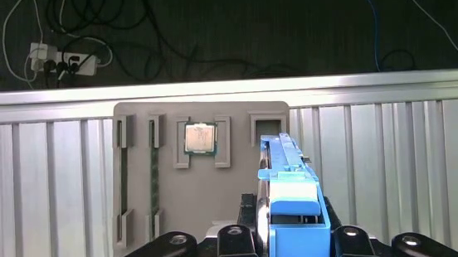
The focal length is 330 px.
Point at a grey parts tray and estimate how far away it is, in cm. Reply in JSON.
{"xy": [187, 157], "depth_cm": 37.9}
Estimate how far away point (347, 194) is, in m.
0.402
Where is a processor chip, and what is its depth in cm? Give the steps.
Location: (200, 134)
Opposite edges: (185, 138), (215, 138)
Size in pixels = 215 - 185 = 30 px
Actual size ≈ 3.4 cm
Distance = focal length * actual size / size in pixels = 330 * 3.4 / 30 = 37.4 cm
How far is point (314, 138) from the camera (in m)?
0.404
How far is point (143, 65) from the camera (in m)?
1.212
